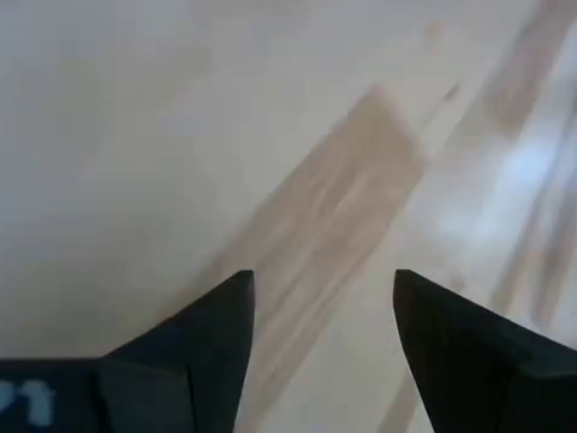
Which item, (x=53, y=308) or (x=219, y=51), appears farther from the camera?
(x=219, y=51)

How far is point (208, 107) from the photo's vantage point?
0.125m

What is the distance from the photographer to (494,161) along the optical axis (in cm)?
23.0

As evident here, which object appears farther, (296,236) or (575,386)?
(296,236)

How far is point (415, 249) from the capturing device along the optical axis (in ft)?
0.564

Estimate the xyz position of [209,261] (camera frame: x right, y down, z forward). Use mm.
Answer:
(-24, 14, 117)

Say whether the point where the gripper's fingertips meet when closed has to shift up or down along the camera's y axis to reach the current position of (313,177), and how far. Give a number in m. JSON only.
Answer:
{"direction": "up", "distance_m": 0.035}

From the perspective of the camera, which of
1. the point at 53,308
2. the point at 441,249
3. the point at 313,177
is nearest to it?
the point at 53,308

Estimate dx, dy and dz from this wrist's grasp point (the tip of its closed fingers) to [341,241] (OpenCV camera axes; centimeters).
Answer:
(0.9, -1.1, 3.9)

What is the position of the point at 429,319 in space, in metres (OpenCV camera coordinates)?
(0.030, 0.022, 0.083)

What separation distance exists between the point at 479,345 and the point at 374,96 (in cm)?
13.3

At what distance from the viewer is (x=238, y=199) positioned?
0.413 feet

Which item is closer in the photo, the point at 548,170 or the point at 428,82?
the point at 428,82

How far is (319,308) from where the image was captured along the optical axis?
136mm

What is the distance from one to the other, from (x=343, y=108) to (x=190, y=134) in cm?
7.1

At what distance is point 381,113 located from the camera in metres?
0.176

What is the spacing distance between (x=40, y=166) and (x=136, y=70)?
3.9 cm

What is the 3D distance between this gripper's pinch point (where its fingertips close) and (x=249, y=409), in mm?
45

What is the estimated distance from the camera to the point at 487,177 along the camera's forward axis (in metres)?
0.221

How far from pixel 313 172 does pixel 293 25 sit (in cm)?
6.0

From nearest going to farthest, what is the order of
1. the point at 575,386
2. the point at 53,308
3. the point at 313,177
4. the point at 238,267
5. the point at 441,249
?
the point at 575,386, the point at 53,308, the point at 238,267, the point at 313,177, the point at 441,249

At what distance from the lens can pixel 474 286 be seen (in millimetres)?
200

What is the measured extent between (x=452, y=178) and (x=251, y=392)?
0.145 meters

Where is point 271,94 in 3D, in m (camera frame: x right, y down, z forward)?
(-0.006, -0.044, 0.142)

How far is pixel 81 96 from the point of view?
10.3 cm

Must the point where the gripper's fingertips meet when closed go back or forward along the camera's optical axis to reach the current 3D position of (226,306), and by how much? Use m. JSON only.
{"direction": "back", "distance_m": 0.027}

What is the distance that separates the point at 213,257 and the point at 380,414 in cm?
9.1
